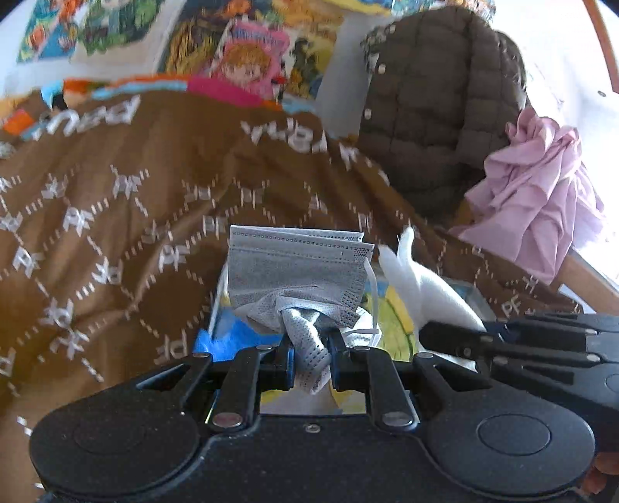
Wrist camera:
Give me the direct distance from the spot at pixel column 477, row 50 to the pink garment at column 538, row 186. 40.1cm.
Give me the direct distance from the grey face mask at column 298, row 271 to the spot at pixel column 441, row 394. 10.0cm.
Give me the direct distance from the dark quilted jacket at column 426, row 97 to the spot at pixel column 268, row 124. 41.3cm.
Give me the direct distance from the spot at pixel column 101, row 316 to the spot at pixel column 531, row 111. 76.3cm.
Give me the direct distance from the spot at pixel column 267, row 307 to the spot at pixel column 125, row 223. 23.2cm.
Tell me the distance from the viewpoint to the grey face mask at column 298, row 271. 15.3cm.
